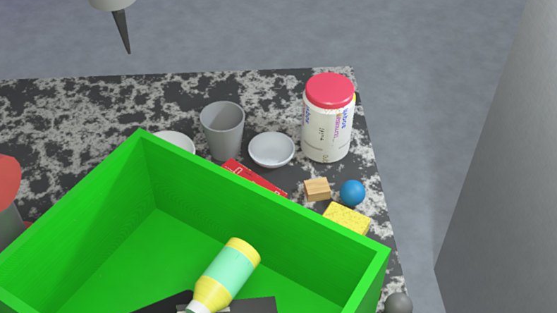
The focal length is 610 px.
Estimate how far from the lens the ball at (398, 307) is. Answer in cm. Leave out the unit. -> 84.7
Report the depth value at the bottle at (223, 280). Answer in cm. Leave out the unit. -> 75.0
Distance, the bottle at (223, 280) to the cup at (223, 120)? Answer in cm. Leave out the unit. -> 39.9
